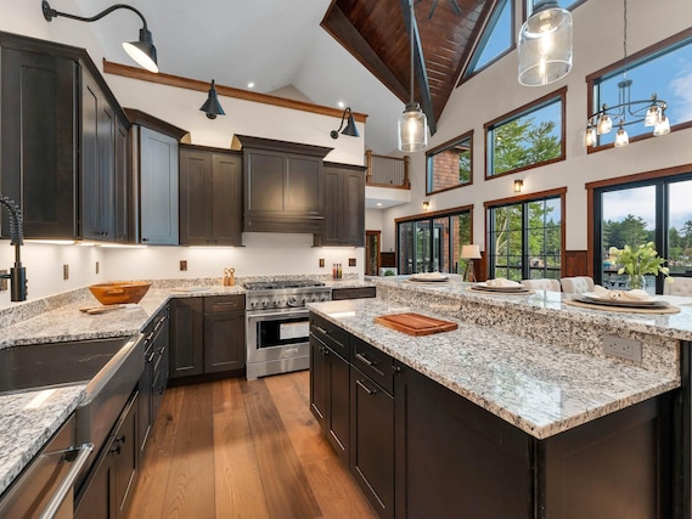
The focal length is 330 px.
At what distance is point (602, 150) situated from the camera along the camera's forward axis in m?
4.62

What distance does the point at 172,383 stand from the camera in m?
3.39

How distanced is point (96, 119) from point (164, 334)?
1785 millimetres

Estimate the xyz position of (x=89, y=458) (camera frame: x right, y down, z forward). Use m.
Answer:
(-0.86, 0.67, 1.14)

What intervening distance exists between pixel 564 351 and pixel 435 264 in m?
7.34

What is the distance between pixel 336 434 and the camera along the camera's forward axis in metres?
2.04

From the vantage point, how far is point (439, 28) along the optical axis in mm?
6210

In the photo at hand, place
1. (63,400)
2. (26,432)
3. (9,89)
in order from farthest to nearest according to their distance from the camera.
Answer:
(9,89) → (63,400) → (26,432)

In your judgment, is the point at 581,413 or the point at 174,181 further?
the point at 174,181

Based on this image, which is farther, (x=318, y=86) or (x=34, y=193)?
(x=318, y=86)

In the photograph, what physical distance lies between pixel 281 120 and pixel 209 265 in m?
2.11

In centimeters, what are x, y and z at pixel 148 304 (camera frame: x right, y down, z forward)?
(-161, 37, 278)

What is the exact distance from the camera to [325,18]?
5774 mm

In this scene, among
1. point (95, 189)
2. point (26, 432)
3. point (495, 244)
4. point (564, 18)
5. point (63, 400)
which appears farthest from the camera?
point (495, 244)

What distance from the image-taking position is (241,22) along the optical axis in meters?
4.97

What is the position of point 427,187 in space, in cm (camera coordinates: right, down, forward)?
(215, -187, 841)

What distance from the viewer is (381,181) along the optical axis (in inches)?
363

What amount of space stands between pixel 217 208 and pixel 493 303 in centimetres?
321

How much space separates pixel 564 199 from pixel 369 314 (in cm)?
476

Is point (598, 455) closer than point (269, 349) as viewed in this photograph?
Yes

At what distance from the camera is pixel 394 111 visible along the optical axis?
7.36 meters

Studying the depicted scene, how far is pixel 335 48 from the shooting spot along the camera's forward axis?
21.2 feet

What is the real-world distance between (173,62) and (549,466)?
696cm
